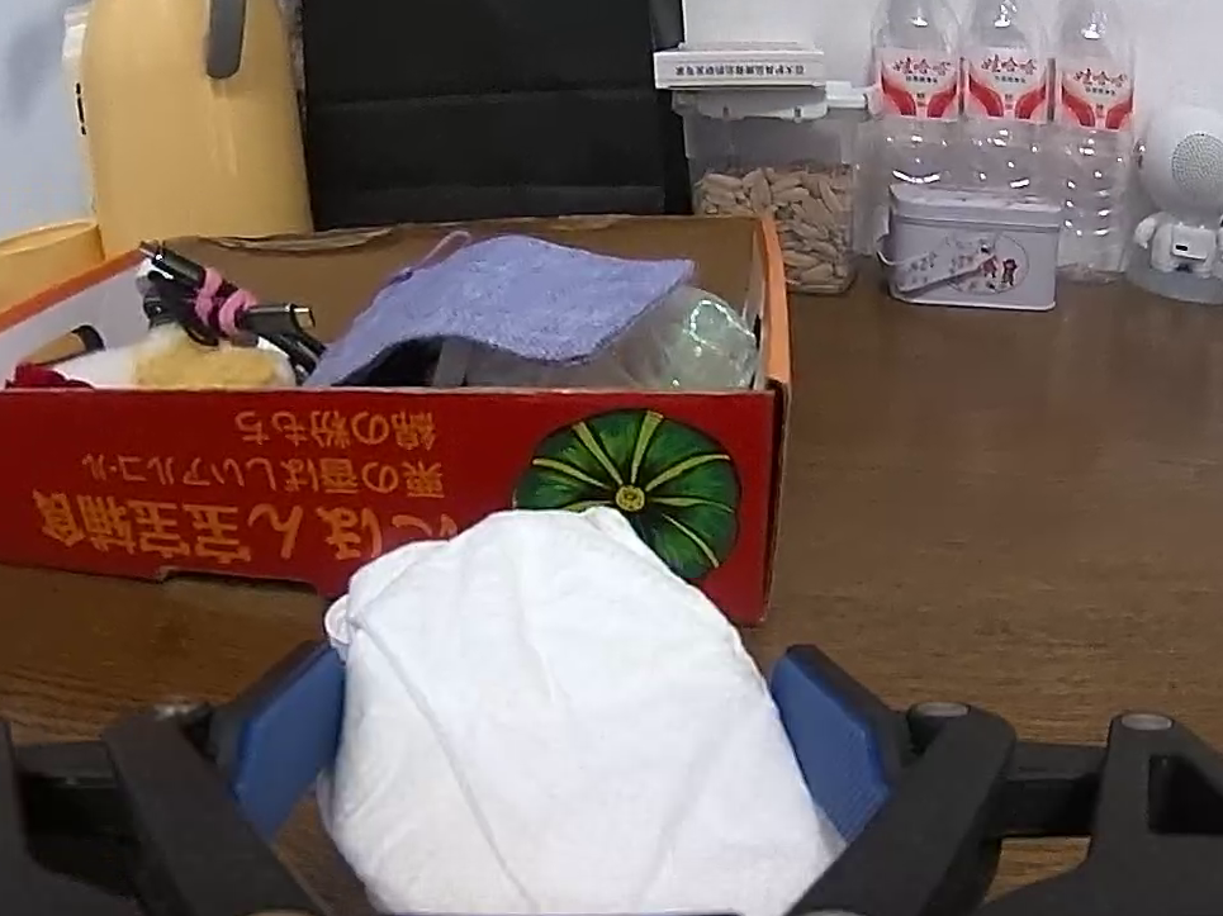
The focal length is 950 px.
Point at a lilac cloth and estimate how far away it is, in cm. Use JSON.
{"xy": [512, 293], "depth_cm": 31.3}
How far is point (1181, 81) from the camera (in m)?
0.540
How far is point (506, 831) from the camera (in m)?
0.114
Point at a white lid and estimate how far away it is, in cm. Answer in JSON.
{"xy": [935, 207], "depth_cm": 51.2}
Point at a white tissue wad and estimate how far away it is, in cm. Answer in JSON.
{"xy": [562, 739], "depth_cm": 12.7}
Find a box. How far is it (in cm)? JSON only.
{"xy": [118, 482], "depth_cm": 27.3}
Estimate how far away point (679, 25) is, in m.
0.612
